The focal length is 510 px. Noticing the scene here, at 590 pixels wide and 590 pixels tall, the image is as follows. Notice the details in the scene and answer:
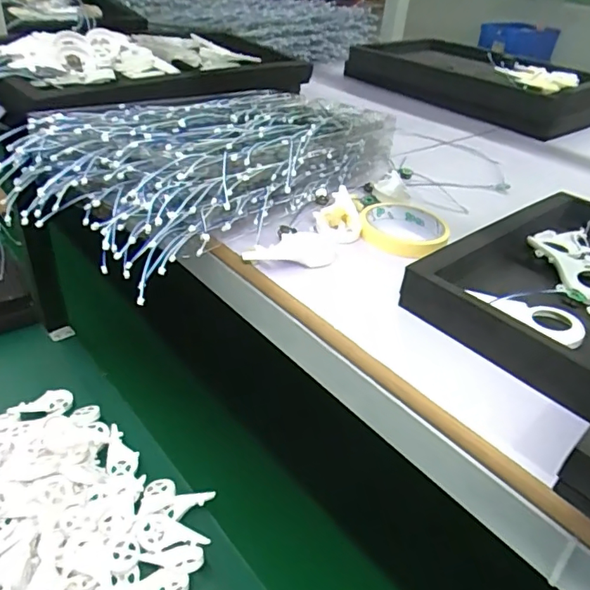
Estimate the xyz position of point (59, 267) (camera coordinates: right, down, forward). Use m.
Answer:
(-0.588, -0.070, 1.264)

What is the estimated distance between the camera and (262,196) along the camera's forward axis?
47.5 cm

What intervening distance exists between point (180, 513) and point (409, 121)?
2.295 feet

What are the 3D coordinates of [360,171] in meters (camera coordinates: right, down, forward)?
(0.081, -0.152, 0.624)

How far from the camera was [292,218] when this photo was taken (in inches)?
20.48

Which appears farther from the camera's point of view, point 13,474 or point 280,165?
point 13,474

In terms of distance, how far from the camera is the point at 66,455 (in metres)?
0.73

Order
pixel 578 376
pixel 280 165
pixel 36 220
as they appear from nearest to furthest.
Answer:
pixel 578 376, pixel 36 220, pixel 280 165

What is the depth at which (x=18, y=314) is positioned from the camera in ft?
3.32

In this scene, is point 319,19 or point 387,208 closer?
point 387,208

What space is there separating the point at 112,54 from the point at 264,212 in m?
0.42

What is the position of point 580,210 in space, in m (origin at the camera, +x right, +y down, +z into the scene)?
(0.308, -0.092, 0.546)

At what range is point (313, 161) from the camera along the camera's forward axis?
541mm

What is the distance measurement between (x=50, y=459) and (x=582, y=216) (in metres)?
0.75

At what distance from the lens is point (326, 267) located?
45.0 centimetres

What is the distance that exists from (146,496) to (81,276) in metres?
0.73

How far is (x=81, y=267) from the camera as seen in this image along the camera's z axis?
4.160 ft

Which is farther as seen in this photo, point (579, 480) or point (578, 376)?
point (578, 376)

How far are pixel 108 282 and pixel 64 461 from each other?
24.82 inches

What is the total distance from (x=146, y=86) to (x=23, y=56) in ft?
0.46

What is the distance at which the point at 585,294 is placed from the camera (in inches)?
16.36

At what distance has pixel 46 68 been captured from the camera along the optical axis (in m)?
0.60

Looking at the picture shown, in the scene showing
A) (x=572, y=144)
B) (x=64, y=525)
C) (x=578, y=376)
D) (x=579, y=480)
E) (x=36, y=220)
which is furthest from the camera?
(x=572, y=144)
